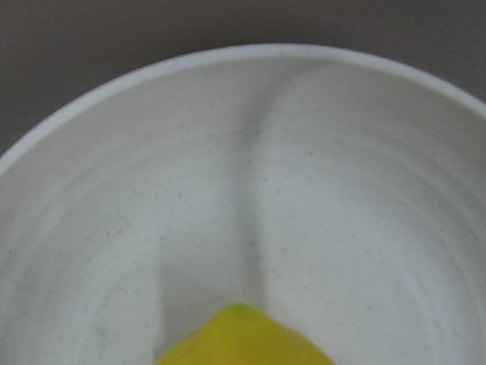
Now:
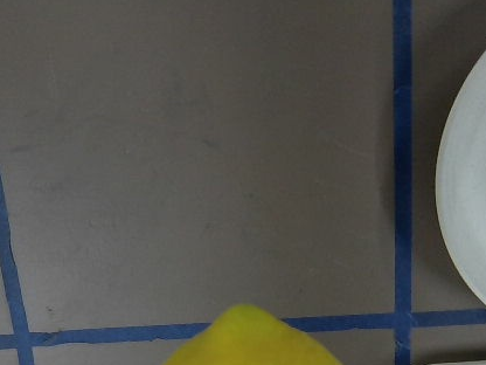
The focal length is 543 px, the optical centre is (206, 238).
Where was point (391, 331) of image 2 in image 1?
out of view
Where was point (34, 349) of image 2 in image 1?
out of view
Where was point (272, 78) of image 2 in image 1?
out of view
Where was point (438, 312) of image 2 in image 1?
out of view
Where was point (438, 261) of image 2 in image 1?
out of view
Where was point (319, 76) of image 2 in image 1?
out of view
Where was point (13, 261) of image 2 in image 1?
out of view
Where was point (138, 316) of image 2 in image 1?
out of view
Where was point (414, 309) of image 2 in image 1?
out of view
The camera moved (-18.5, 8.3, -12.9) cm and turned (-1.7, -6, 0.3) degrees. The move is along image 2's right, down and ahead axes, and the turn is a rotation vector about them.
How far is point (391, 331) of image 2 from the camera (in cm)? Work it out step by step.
Same point in image 1: out of view, so can't triangulate
Depth by eye ≈ 33.2 cm
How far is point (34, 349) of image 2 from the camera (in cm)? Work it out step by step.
Same point in image 1: out of view, so can't triangulate
Depth by eye ≈ 34.7 cm
